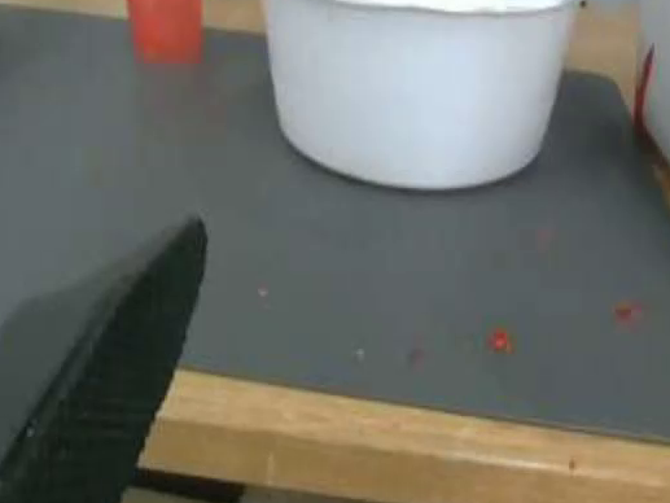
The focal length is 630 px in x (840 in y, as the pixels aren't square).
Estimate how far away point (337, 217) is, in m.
0.348
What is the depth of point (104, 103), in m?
0.453
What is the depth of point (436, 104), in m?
0.348
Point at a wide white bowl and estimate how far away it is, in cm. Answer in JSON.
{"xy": [420, 36], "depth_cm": 32.8}
